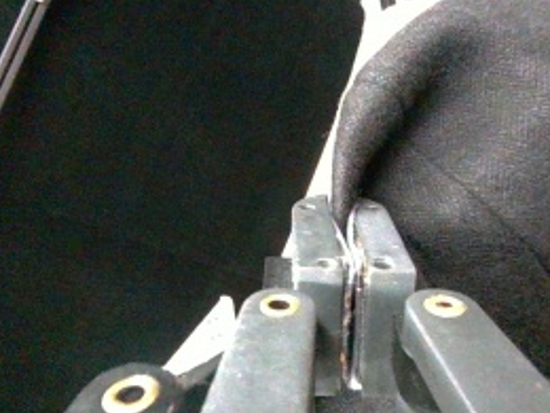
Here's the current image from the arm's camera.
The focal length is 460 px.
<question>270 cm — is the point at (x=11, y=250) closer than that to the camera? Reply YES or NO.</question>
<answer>YES.</answer>
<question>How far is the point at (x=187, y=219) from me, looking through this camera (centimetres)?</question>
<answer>~133.2 cm.</answer>
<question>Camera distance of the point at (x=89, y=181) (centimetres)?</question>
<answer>~117.4 cm.</answer>
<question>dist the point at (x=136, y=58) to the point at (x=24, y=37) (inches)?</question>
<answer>~9.9 in.</answer>
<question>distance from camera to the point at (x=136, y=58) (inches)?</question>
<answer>~46.5 in.</answer>
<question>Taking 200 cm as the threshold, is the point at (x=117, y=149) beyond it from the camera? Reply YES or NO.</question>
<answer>NO.</answer>
